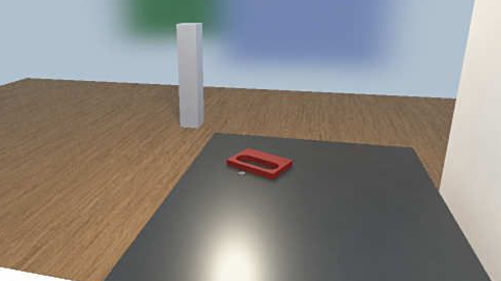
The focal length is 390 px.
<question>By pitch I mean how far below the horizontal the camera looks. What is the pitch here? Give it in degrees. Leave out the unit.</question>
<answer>21</answer>
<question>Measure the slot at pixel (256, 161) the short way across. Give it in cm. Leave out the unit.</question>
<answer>4.8</answer>
